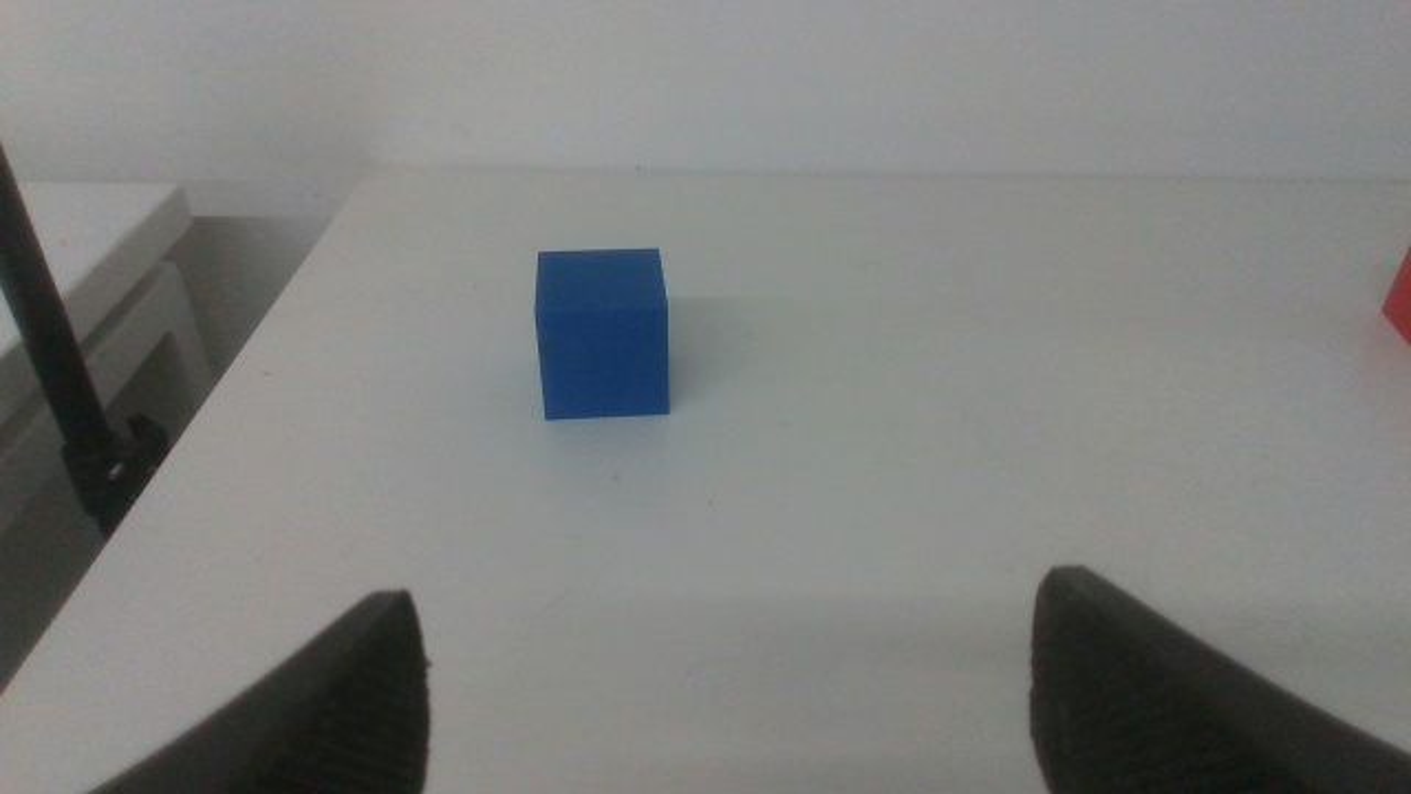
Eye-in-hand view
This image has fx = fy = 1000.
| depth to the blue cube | 14.9 inches |
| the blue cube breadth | 1.9 inches |
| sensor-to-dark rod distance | 16.9 inches |
